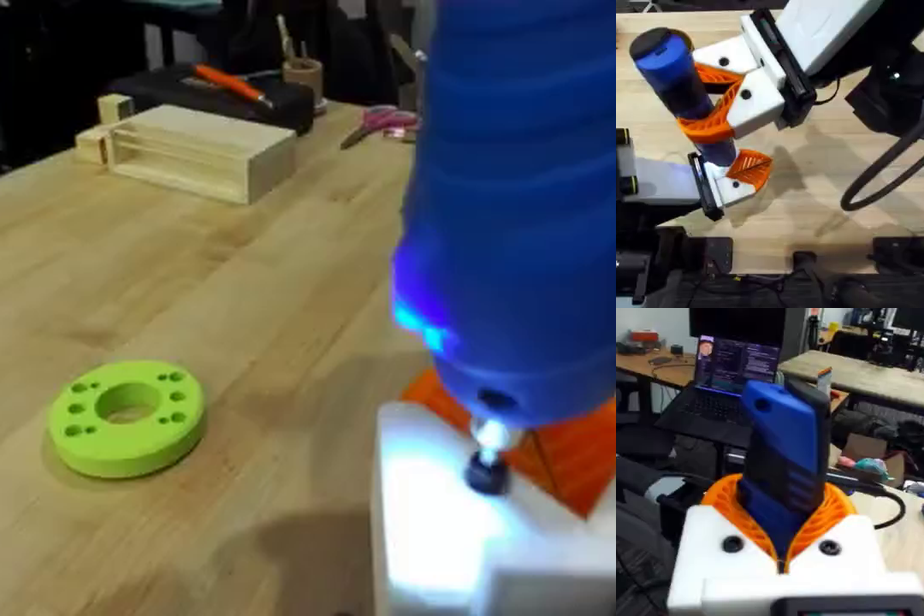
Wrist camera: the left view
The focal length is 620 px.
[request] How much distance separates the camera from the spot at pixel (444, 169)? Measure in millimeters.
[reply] 103
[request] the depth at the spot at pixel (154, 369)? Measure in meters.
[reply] 0.409
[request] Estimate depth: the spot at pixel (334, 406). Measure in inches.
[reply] 16.3
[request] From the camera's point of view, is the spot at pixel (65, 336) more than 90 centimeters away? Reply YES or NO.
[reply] NO
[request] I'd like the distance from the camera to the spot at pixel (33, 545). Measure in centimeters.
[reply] 32.2
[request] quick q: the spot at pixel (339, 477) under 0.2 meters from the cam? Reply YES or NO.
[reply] NO
